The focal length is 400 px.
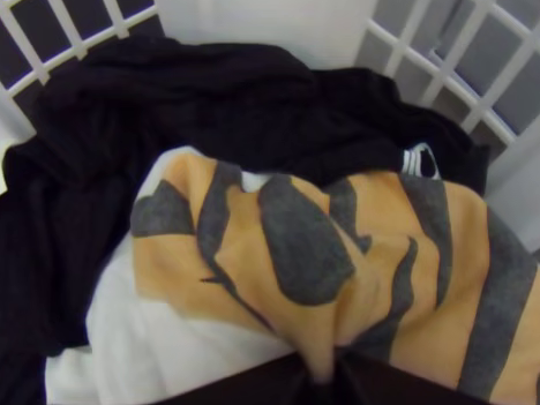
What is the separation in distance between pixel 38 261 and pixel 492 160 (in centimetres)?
19.1

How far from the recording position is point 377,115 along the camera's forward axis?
15.5 cm

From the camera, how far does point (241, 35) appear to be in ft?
0.597

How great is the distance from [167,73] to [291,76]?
2.04 inches

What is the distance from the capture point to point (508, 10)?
0.103 m

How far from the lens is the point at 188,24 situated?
177 mm

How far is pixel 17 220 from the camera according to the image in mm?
152

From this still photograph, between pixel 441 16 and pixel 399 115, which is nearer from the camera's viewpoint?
pixel 441 16

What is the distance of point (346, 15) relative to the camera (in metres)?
0.157

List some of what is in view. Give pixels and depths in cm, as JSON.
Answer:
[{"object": "crumpled black garment", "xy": [224, 84], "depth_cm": 15.7}]

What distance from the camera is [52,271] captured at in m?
0.143

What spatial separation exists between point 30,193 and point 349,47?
0.156 metres

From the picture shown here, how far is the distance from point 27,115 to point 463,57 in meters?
0.190

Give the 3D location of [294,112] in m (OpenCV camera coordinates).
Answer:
(0.009, -0.037, 0.158)

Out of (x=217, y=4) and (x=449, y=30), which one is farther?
(x=217, y=4)

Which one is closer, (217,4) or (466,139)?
(466,139)

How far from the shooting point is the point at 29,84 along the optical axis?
0.509 ft

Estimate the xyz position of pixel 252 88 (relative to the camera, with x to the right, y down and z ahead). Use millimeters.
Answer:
(-8, -48, 161)
